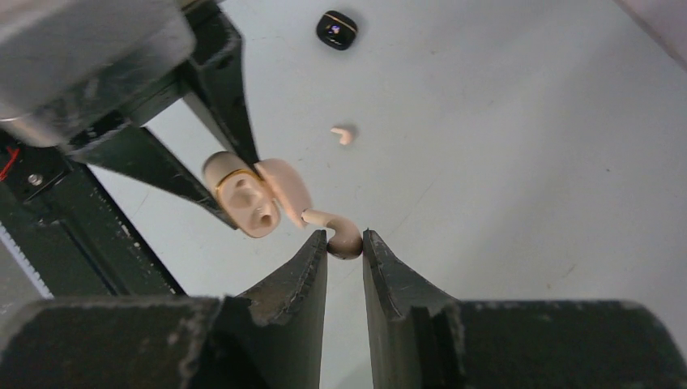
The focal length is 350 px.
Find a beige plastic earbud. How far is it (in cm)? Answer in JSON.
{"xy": [344, 245], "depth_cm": 14.4}
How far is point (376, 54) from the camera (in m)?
0.476
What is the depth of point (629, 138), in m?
0.464
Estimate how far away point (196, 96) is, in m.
0.162
